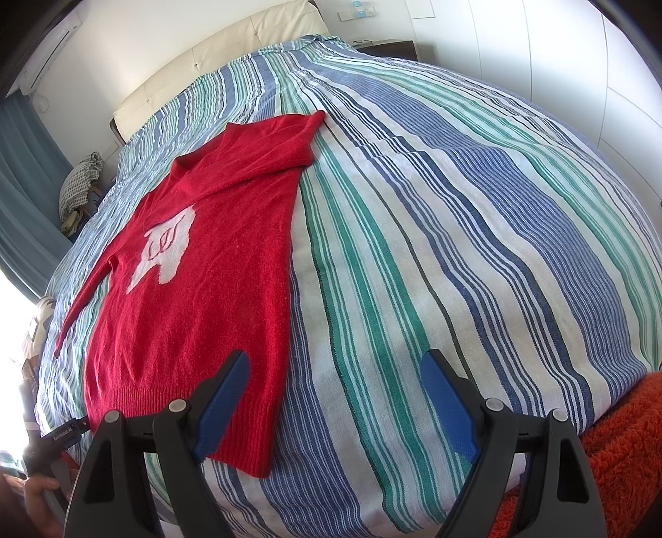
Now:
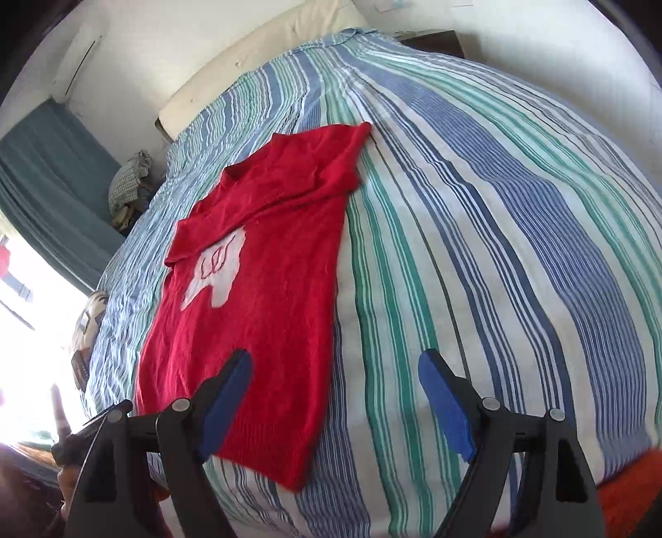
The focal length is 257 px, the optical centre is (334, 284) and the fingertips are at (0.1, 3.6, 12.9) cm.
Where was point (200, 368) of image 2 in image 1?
[146, 346]
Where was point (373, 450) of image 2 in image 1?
[348, 409]
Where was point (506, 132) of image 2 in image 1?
[455, 114]
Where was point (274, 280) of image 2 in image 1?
[224, 245]
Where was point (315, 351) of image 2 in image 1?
[271, 307]
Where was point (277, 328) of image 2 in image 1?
[228, 288]
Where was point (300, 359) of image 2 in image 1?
[255, 316]
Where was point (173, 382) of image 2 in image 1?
[118, 367]
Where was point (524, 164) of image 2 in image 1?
[473, 137]
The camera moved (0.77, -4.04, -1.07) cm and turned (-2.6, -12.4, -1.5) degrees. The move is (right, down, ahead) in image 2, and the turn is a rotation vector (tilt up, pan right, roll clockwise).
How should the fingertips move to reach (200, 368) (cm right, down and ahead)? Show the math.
Match in image 1: (146, 346)
Lens distortion: noticeable, but triangulation still works here
Corrected for the turn = (146, 346) rotated by (2.6, 12.4, 1.5) degrees = (221, 324)
Disparity in y = 324 − 368 = -44 px
Pixels from centre = 324 − 284 = 40 px
Depth = (focal length × move down − pixels from centre × move ahead) / disparity = (257 × (-4.04) − 40 × (-1.07)) / (-44) = (-1038.28 − (-42.8)) / (-44) = -995.48 / (-44) = 22.6 cm
Right of the camera ≈ -13.6 cm
Down from the camera ≈ 8.7 cm
Offset = (right, down, depth) − fingertips = (-13.6, 8.7, 22.6) − (0.1, 3.6, 12.9) = (-13.7, 5.1, 9.7) cm
Is that point where the fingertips would close? no
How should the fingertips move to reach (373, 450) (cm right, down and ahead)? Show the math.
Match in image 1: (348, 409)
Lens distortion: too large to triangulate
Depth by eye ≈ 12.4 cm
Right of the camera ≈ 2.2 cm
Down from the camera ≈ 9.5 cm
Offset = (right, down, depth) − fingertips = (2.2, 9.5, 12.4) − (0.1, 3.6, 12.9) = (2.1, 5.9, -0.5) cm
Is that point where the fingertips would close? no
